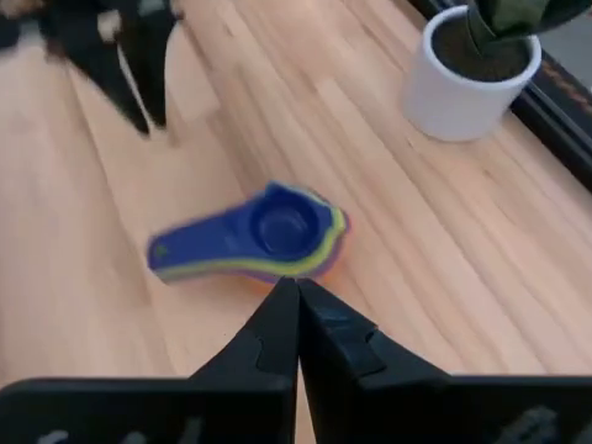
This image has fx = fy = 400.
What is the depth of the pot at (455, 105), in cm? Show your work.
True size ≈ 9.0 cm
Edge pixels: (415, 56), (513, 99)
Apparent size = √((513 − 415)² + (99 − 56)²) = 107 px
Distance from the camera = focal length × true size / apparent size = 400 × 9.0 / 107 = 33.6 cm
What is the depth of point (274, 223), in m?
0.29
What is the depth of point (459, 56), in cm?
33.8
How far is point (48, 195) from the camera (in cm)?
38.3
